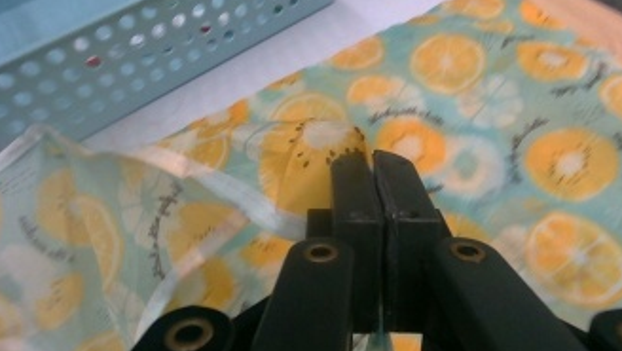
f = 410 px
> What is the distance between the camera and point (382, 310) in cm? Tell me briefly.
Looking through the camera, point (382, 310) is about 8.4 centimetres away.
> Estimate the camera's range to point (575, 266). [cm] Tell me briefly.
In camera coordinates, point (575, 266) has a depth of 20.7 centimetres.
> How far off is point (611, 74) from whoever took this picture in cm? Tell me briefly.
Looking through the camera, point (611, 74) is about 26.6 centimetres away.
